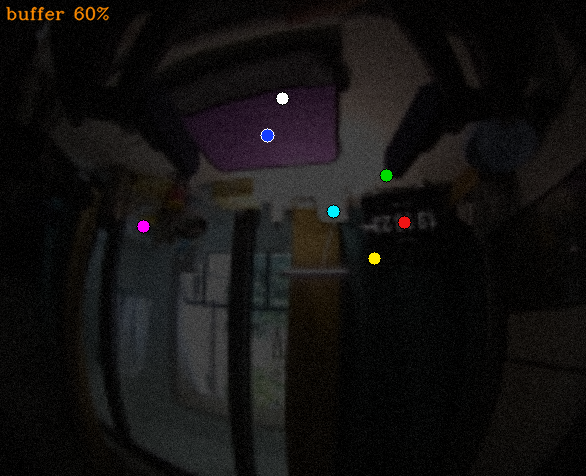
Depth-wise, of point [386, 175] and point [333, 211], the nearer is point [386, 175].
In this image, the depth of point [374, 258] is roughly 64.9 cm.
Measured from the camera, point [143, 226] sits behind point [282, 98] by 169.6 cm.
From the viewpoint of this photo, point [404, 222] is 58.6 cm away.
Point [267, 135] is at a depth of 40.7 cm.
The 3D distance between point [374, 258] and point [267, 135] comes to 46.6 cm.
